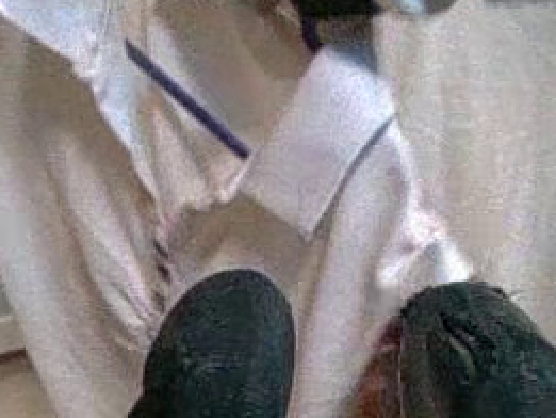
**Question:** Depth-wise, the surface at (109, 186) or the surface at (399, 233): which comes first?
**Answer:** The surface at (399, 233)

**Question:** The surface at (314, 344) — depth? (Unit: mm)
**Answer:** Approximately 372 mm

**Question:** What distance is there between the surface at (329, 193) and the surface at (384, 150)? (Unit: mm)
**Answer:** Approximately 27 mm

**Question:** What's the length of the vector from the surface at (399, 233) to the surface at (314, 344)? (Unit: mm)
**Answer:** Approximately 66 mm

**Question:** Could you estimate how far the surface at (329, 193) is from the camera? (Unit: mm)
**Answer:** Approximately 335 mm

**Question:** Is the surface at (401, 146) more than 600 mm from where the picture was taken?
**Answer:** No

**Question:** Depth comparison between the surface at (384, 150) and the surface at (531, 350): which is farther?
**Answer:** The surface at (384, 150)

